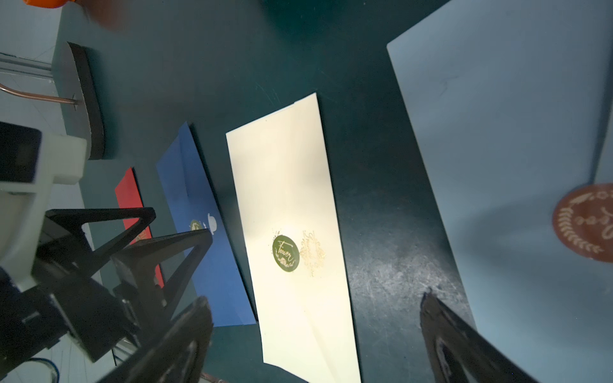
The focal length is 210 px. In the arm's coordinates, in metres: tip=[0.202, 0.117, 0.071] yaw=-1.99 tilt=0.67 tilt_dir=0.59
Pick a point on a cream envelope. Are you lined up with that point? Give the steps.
Cream envelope: at (284, 182)
Spot straight below the gripper: (365, 257)
Offset right in the image ≈ -0.070 m
Offset up in the image ≈ 0.043 m
Image right, in the arm's axes = (cos(yaw), sin(yaw)) = (cos(-1.99), sin(-1.99)) = (-0.407, -0.913)
Image up, in the arm's axes = (-sin(yaw), cos(yaw)) = (0.913, -0.407)
Move = offset right * image right + offset up * image up = -0.070 * (-0.407, -0.913) + 0.043 * (0.913, -0.407) = (0.068, 0.046) m
Goal = tip + move = (0.202, 0.117) + (0.068, 0.046) = (0.270, 0.163) m
Distance to move = sqrt(0.068^2 + 0.046^2) = 0.082 m
Lined up (within 0.02 m)? 0.082 >= 0.02, so no
